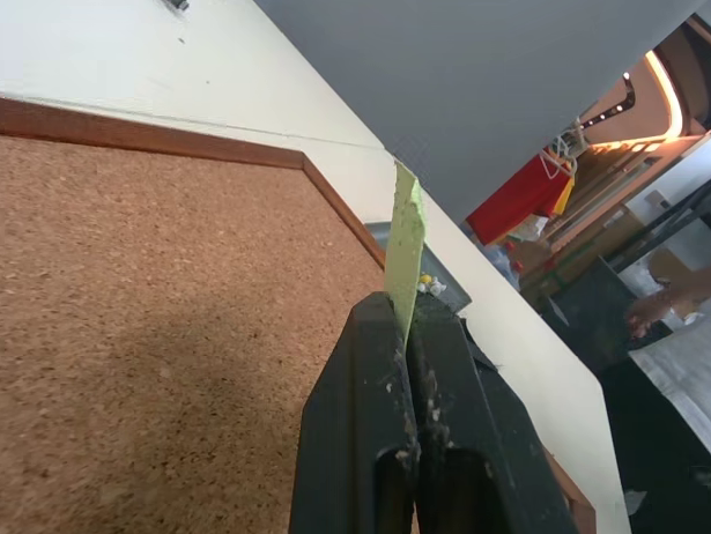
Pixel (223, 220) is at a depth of 21 centimeters.
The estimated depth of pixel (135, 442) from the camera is 11 centimeters.
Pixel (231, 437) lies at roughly 13 centimeters from the camera.
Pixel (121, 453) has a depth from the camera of 11 centimeters.
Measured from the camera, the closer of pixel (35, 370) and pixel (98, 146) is pixel (35, 370).
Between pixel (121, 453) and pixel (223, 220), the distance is 12 centimeters.
